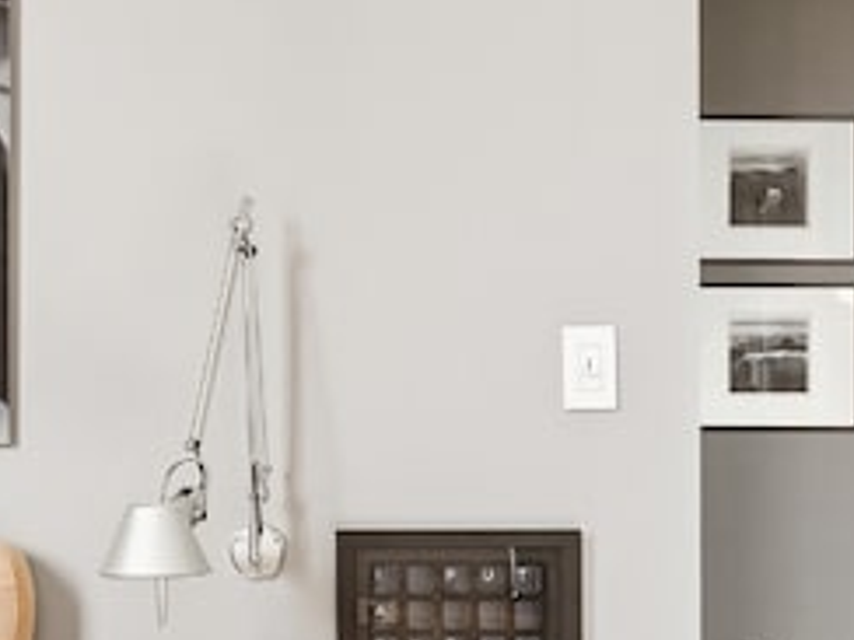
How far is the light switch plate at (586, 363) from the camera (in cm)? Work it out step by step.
Edges: (588, 324), (590, 412)
Real span ≈ 13.3 cm
Apparent span = √((590 − 588)² + (412 − 324)²) = 88 px
Focal length ≈ 1690 px
Depth = focal length × real span ÷ apparent span = 1690 × 13.3 ÷ 88 = 255.4 cm
